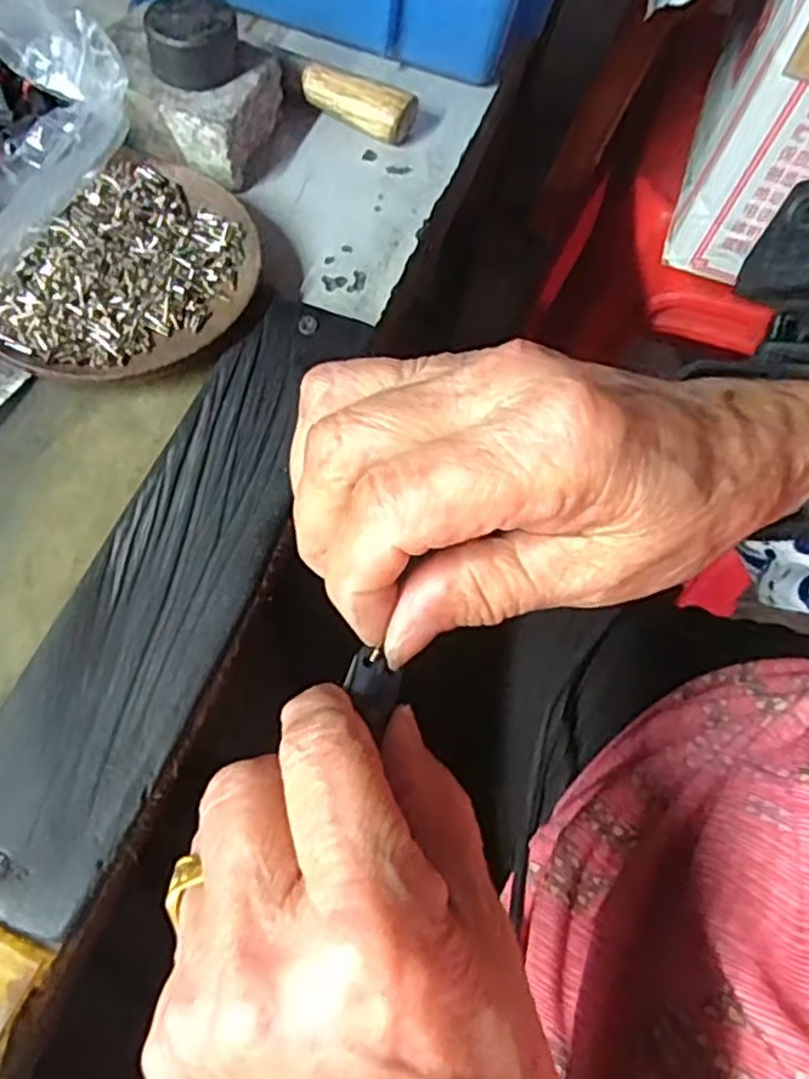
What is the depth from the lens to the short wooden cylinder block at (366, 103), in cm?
34.5
